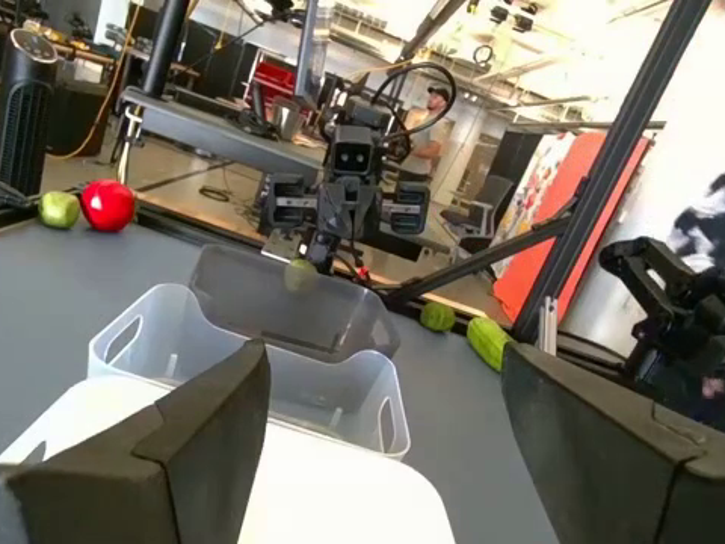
Do you think point (666, 121) or point (221, 336) is closer to the camera? Point (221, 336)
Let me know the depth of point (503, 179). A rough figure will do. 5078 mm
What's the depth to point (35, 405)? A rough figure will do. 314 mm
Compared with point (372, 405), is point (308, 339) closer to the camera? Yes or no? No
Measure point (440, 374) to point (503, 179), straight line. A rough figure will do. 4796 mm
Give the depth of point (440, 374) relative to the camera. A rough figure will do. 603 mm
Point (372, 405) from point (666, 121), distance? A rough figure will do. 4303 mm
